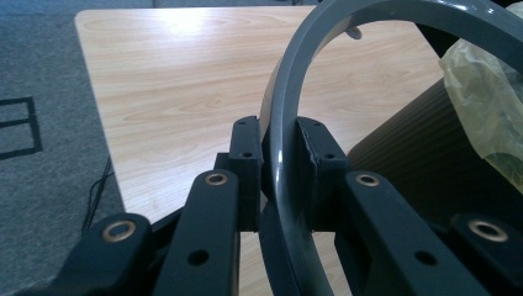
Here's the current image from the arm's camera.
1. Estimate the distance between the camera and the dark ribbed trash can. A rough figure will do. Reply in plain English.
30 cm from the camera.
